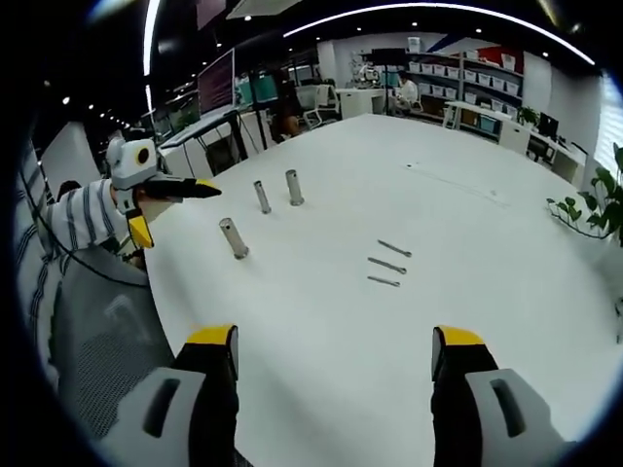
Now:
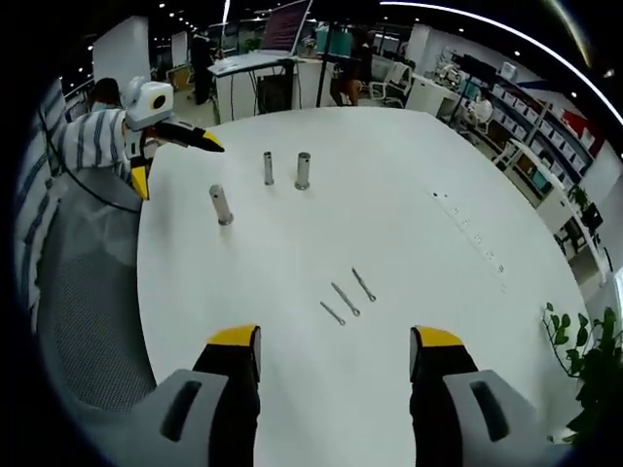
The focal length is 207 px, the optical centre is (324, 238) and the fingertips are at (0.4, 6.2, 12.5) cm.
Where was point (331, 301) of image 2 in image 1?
[376, 272]
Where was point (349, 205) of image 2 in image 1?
[346, 200]
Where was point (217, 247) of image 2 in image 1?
[244, 277]
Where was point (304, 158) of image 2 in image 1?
[291, 173]
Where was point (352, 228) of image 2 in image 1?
[359, 214]
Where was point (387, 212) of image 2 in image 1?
[381, 192]
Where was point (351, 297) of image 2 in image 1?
[391, 261]
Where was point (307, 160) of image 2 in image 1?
[294, 175]
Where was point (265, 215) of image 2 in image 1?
[277, 235]
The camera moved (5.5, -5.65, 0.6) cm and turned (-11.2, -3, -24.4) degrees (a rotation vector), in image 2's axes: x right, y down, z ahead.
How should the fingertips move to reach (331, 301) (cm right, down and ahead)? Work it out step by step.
In image 1: (376, 272)
Lens distortion: small
With the camera's turn undone = (376, 272) rotated by (11.2, 3, 24.4) degrees = (376, 253)
Disparity in y = 253 - 301 = -48 px
Pixels from centre = 253 - 238 = 15 px
Depth = (focal length * move down - pixels from centre * move ahead) / disparity = (207 * (-5.65) - 15 * 0.6) / (-48) = (-1169.55 - 9) / (-48) = -1178.55 / (-48) = 24.6 cm
Right of the camera: about 0.8 cm
Down from the camera: about 7.7 cm
From the fingertips = (right, down, depth) - fingertips = (0.8, 7.7, 24.6) - (0.4, 6.2, 12.5) = (0.4, 1.5, 12.1) cm
Between the fingers? no
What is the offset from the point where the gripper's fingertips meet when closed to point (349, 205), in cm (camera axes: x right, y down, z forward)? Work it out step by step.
In image 1: (346, 200)
Lens distortion: small
With the camera's turn undone = (346, 200) rotated by (11.2, 3, 24.4) degrees = (382, 173)
Disparity in x = 382 - 349 = 33 px
Pixels from centre = 382 - 324 = 58 px
Depth = (focal length * move right - pixels from centre * move ahead) / disparity = (207 * 5.5 - 58 * 0.6) / 33 = (1138.5 - 34.8) / 33 = 1103.7 / 33 = 33.4 cm
Right of the camera = (x - centre x) * depth / focal length = (349 - 324) * 33.4 / 207 = 4.0 cm
Down from the camera = (y - centre y) * depth / focal length = (205 - 238) * 33.4 / 207 = -5.3 cm
From the fingertips = (right, down, depth) - fingertips = (4.0, -5.3, 33.4) - (0.4, 6.2, 12.5) = (3.6, -11.5, 20.9) cm
Between the fingers? no
